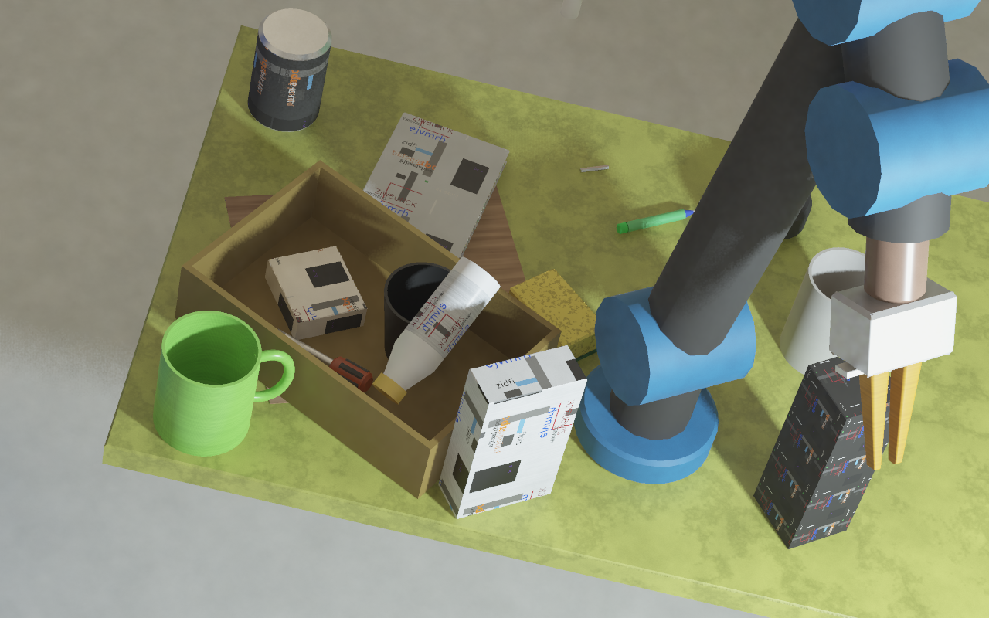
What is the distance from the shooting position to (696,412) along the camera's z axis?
247.1 centimetres

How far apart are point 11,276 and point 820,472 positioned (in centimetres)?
147.3

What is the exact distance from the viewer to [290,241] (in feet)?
8.41

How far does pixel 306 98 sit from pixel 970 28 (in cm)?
180.2

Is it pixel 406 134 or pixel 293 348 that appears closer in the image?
pixel 293 348

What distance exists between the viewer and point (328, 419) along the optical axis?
2408mm

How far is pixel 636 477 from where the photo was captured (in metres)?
2.44

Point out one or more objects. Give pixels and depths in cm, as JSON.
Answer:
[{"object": "box", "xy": [315, 293], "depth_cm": 248.8}, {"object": "pen", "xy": [653, 221], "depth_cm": 266.2}]

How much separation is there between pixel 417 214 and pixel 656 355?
1.236 ft

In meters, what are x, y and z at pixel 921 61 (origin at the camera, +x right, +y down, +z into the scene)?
(0.316, -0.184, 1.932)

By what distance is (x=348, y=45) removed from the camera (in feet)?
12.69

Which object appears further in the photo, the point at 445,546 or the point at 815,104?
the point at 445,546

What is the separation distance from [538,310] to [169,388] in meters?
0.39

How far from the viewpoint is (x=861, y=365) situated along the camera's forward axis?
2.03 metres

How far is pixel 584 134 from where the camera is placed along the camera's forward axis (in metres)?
2.74

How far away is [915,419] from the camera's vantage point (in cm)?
256.2

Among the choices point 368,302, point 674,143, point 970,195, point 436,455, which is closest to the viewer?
point 436,455

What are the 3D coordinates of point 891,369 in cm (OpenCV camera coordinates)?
(31.0, 4.7, 203.6)
